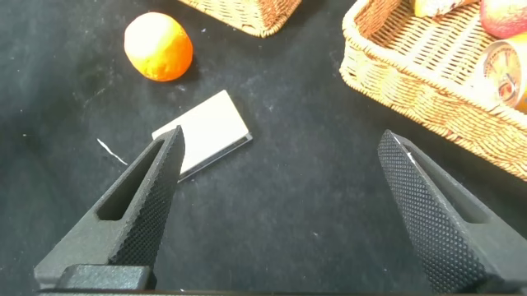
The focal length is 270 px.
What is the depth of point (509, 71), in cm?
19.6
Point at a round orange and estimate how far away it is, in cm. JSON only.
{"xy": [158, 44], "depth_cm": 28.6}
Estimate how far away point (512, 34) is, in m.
0.230
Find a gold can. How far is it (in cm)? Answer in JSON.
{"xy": [502, 66], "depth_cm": 20.3}
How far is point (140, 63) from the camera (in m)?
0.296
